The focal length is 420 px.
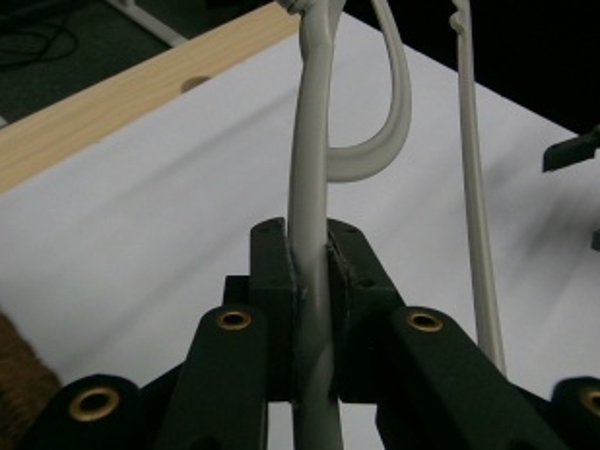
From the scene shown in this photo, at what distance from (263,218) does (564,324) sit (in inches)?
10.50

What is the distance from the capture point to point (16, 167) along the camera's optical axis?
0.379 metres

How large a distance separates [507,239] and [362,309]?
37.7 cm

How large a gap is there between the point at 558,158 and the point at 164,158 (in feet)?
1.129

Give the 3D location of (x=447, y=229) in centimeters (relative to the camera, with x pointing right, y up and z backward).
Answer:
(13.6, -0.5, -40.4)

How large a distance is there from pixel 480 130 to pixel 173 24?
65.40 inches

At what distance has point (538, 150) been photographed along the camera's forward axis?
49.4 centimetres

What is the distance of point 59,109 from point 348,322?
1.526ft

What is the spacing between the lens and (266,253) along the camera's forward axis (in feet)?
0.304

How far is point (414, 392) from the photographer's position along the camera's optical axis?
0.062m

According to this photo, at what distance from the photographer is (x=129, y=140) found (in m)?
0.404

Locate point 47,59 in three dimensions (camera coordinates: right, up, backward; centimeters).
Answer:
(-96.9, 63.8, -153.8)

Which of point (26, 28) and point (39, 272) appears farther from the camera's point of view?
point (26, 28)

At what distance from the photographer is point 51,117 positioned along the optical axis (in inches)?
16.65

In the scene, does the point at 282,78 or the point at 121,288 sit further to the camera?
the point at 282,78

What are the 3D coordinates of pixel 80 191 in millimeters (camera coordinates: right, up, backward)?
(-196, 30, -361)

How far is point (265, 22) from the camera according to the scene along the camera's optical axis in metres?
0.587

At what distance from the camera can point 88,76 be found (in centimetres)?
152.1

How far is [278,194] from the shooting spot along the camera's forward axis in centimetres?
39.6

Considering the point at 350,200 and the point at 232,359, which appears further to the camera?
the point at 350,200

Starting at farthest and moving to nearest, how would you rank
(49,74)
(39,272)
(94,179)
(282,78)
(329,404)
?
(49,74) > (282,78) > (94,179) > (39,272) > (329,404)

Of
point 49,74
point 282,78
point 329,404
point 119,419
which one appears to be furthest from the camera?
point 49,74
